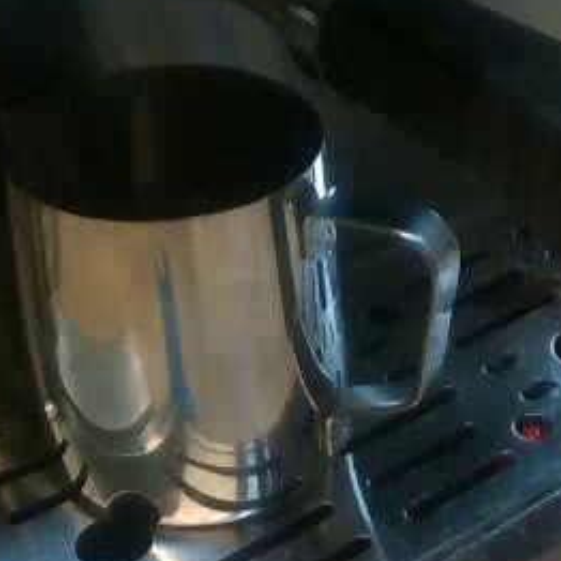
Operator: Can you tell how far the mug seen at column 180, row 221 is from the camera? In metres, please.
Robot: Depth: 0.27 metres.
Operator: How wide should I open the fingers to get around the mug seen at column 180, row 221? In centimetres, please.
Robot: 10 centimetres, roughly.
